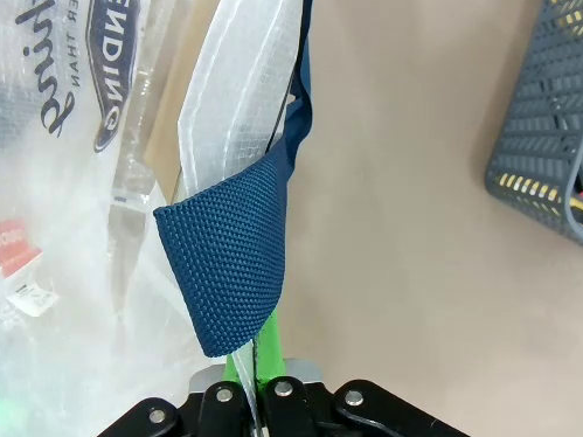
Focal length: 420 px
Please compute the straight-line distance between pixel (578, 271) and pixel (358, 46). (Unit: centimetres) ~32.2cm
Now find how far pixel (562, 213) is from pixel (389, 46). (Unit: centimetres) ~20.5cm
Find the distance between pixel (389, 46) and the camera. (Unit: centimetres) ~34.2cm
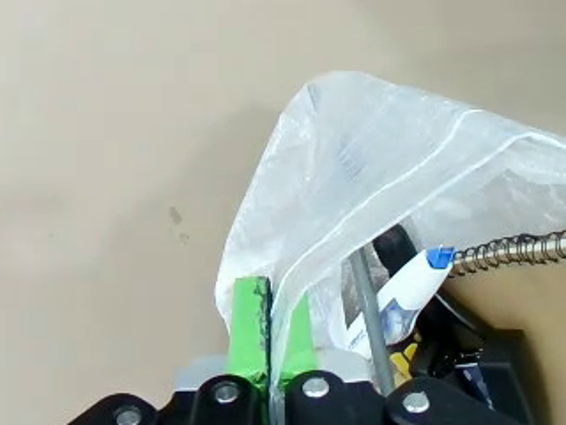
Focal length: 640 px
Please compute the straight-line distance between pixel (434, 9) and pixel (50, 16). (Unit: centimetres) ~24.4cm
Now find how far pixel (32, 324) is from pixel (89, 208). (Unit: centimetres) ~7.6cm
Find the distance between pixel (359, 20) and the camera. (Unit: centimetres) ~38.7cm
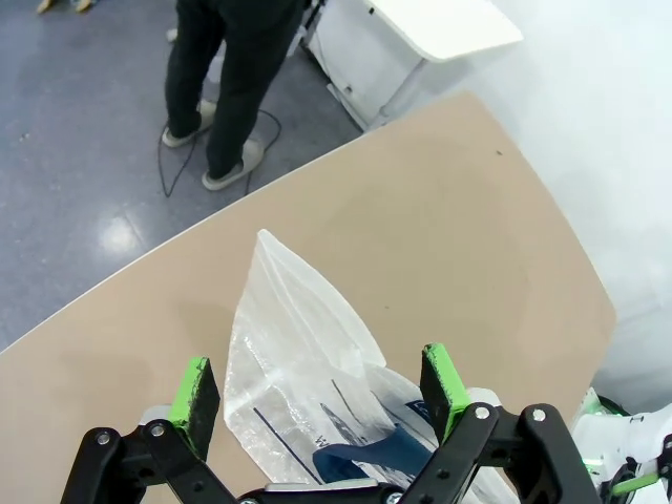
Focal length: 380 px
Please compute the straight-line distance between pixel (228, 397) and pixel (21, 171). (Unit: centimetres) ~141.3cm
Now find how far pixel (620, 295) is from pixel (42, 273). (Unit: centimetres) ~212.6cm
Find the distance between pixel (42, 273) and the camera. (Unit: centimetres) ~103.6cm
